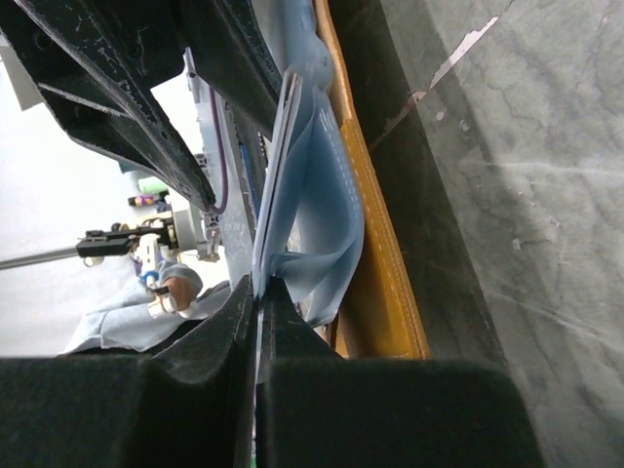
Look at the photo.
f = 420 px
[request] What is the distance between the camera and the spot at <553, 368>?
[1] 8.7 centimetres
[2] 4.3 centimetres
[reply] 1
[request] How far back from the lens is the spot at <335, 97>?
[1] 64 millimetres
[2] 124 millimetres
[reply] 2
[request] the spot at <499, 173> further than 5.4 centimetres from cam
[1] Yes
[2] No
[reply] 1
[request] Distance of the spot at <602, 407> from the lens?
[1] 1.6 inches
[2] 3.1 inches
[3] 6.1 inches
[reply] 2
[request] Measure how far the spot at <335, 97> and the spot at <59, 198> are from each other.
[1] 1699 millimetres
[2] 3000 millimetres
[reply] 2
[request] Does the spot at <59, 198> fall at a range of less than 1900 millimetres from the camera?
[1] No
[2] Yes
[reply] 1
